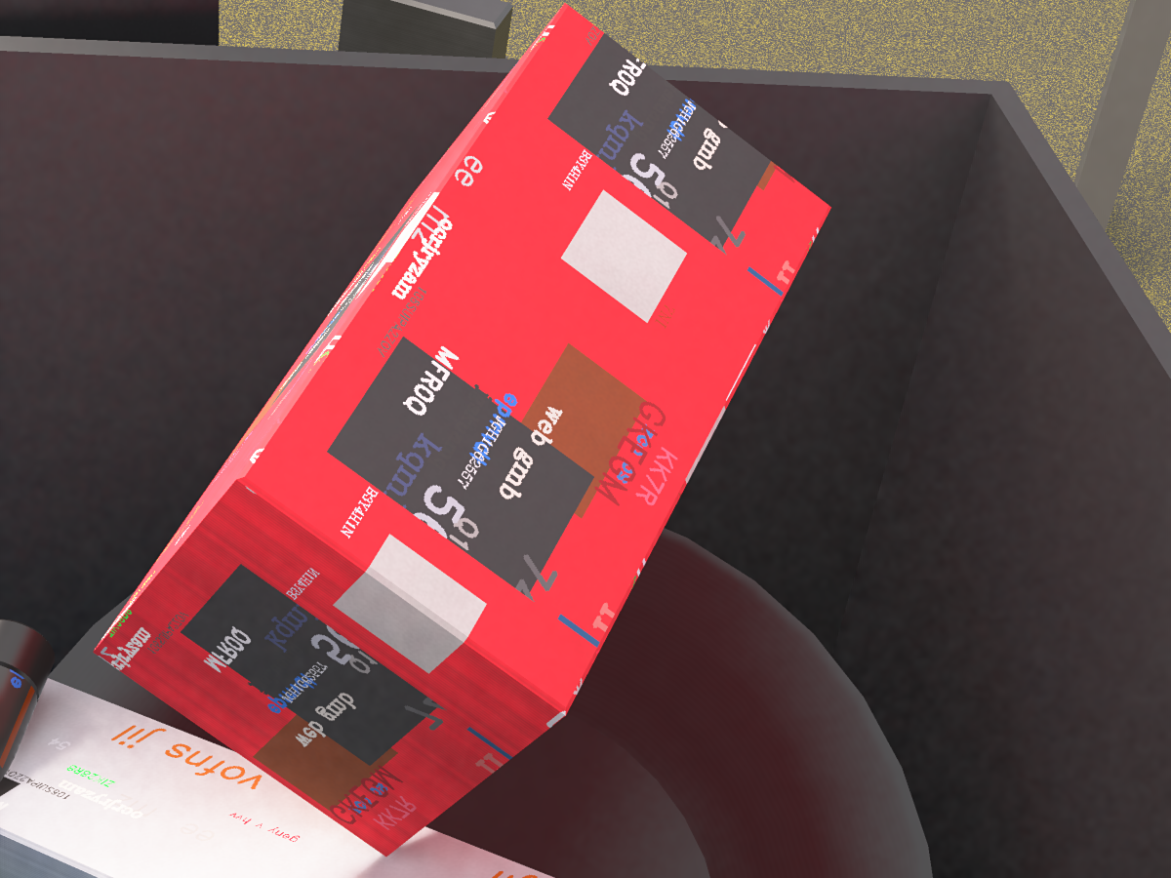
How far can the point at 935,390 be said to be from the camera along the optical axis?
615 mm

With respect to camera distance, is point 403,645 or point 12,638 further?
point 12,638

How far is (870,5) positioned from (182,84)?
9.292 ft

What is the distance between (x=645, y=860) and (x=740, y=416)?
5.09 inches

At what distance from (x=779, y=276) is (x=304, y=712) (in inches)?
4.77

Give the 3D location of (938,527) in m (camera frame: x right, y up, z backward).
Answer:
(0.086, -0.022, -0.613)

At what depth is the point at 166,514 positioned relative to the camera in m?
0.61

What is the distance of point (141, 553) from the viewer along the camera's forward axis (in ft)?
2.03

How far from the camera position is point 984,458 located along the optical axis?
1.923 ft

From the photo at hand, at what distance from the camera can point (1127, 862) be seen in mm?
513

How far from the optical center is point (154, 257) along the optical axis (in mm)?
567

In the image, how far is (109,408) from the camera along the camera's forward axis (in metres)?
0.59

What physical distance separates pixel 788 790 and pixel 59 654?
0.650ft

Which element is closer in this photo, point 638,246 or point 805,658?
point 638,246

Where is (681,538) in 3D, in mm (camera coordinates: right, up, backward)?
(22, -22, -566)

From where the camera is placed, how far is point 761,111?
22.61 inches

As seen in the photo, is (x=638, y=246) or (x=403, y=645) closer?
(x=403, y=645)
